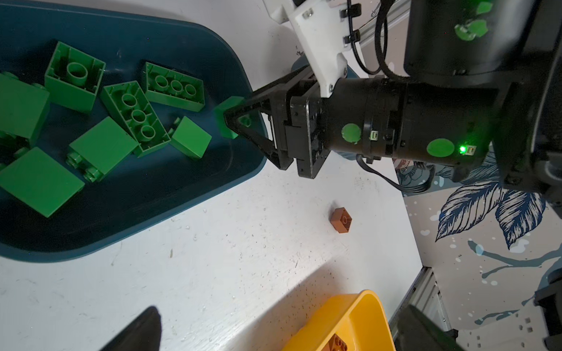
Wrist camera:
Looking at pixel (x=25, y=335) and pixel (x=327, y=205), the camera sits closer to pixel (x=25, y=335).
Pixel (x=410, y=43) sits 14 centimetres from the camera.
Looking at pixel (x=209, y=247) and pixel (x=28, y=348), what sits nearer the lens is pixel (x=28, y=348).
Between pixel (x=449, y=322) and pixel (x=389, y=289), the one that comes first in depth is pixel (x=389, y=289).
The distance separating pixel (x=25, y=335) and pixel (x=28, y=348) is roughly 1 centimetre.
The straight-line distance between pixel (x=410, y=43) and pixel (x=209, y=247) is 26 centimetres.
